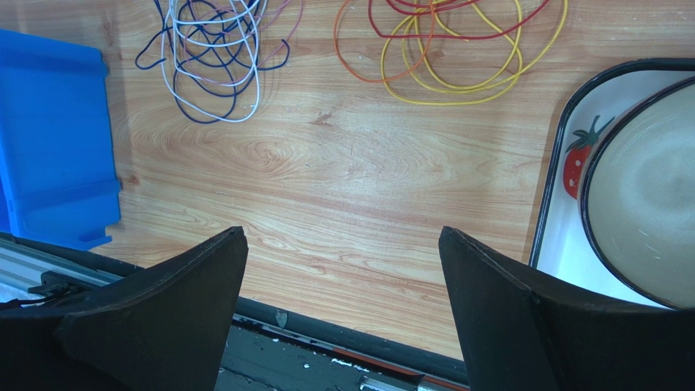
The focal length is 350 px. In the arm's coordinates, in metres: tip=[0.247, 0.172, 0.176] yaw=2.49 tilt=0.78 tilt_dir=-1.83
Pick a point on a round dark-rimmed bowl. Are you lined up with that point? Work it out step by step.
Round dark-rimmed bowl: pixel (636, 200)
Where the gripper would land, going straight down: (412, 183)
Error right in the picture ≈ 0.152 m
Error up in the picture ≈ -0.003 m
Picture right, in the arm's axes = (cos(yaw), sin(yaw)) = (cos(2.49), sin(2.49)) = (-0.795, 0.606)
Picture up, in the arm's axes = (-sin(yaw), cos(yaw)) = (-0.606, -0.795)
Move = error right × picture right + error up × picture up = 0.152 × (-0.795, 0.606) + (-0.003) × (-0.606, -0.795) = (-0.119, 0.094) m
Target = tip + move = (0.247, 0.172) + (-0.119, 0.094) = (0.128, 0.266) m
Length of the move = √((-0.119)² + 0.094²) = 0.152 m
Lined up (within 0.02 m)? 0.152 ≥ 0.02, so no
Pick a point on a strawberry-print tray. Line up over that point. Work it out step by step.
Strawberry-print tray: pixel (563, 257)
Where the gripper would land, going straight down: (412, 183)
Error right in the picture ≈ 0.117 m
Error up in the picture ≈ -0.051 m
Picture right, in the arm's axes = (cos(yaw), sin(yaw)) = (cos(2.49), sin(2.49)) = (-0.795, 0.606)
Picture up, in the arm's axes = (-sin(yaw), cos(yaw)) = (-0.606, -0.795)
Move = error right × picture right + error up × picture up = 0.117 × (-0.795, 0.606) + (-0.051) × (-0.606, -0.795) = (-0.062, 0.111) m
Target = tip + move = (0.247, 0.172) + (-0.062, 0.111) = (0.185, 0.283) m
Length of the move = √((-0.062)² + 0.111²) = 0.127 m
Lined up before moving (within 0.02 m)? 0.127 ≥ 0.02, so no
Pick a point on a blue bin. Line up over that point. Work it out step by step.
Blue bin: pixel (58, 182)
Where the gripper would land, going straight down: (412, 183)
Error right in the picture ≈ -0.361 m
Error up in the picture ≈ -0.005 m
Picture right, in the arm's axes = (cos(yaw), sin(yaw)) = (cos(2.49), sin(2.49)) = (-0.795, 0.606)
Picture up, in the arm's axes = (-sin(yaw), cos(yaw)) = (-0.606, -0.795)
Move = error right × picture right + error up × picture up = -0.361 × (-0.795, 0.606) + (-0.005) × (-0.606, -0.795) = (0.290, -0.215) m
Target = tip + move = (0.247, 0.172) + (0.290, -0.215) = (0.537, -0.043) m
Length of the move = √(0.290² + (-0.215)²) = 0.361 m
Lined up before moving (within 0.02 m)? 0.361 ≥ 0.02, so no
